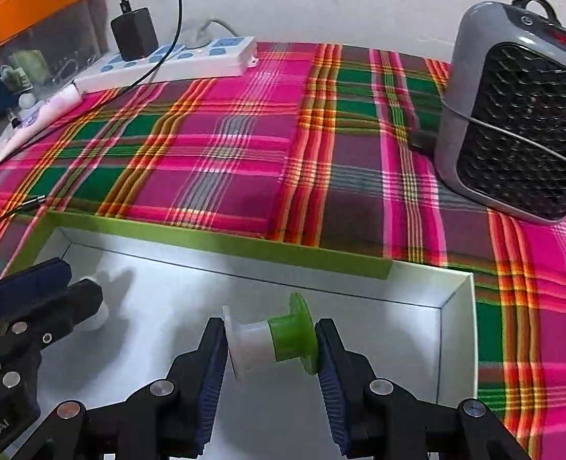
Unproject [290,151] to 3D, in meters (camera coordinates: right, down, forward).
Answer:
(0.006, -0.058, 0.227)

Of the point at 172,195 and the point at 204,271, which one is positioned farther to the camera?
the point at 172,195

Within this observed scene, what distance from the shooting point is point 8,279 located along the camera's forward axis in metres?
0.108

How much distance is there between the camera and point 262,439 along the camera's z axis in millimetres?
114

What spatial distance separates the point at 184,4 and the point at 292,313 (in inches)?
21.31

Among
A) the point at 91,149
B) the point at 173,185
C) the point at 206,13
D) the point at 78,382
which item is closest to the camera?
the point at 78,382

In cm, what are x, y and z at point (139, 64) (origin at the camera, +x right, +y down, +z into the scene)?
(-17.3, -20.7, 32.2)

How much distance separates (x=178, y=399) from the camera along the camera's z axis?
0.068 meters

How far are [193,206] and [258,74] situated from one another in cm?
20.0

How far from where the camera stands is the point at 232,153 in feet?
0.752

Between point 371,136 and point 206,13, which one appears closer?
point 371,136

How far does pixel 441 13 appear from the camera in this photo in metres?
0.345

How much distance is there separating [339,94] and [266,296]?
213 millimetres

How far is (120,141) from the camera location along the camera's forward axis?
0.845 ft

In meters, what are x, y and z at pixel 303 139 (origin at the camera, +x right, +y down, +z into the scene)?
(0.016, -0.069, 0.235)

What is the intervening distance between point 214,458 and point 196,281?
3.59 inches

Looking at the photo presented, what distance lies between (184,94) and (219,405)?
0.956ft

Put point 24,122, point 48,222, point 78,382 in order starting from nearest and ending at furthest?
point 78,382 < point 48,222 < point 24,122

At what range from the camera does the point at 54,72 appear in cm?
38.2

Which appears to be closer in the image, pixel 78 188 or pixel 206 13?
pixel 78 188

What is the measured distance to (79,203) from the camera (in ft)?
0.685

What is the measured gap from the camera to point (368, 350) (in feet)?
0.446

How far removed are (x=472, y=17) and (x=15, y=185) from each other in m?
0.402
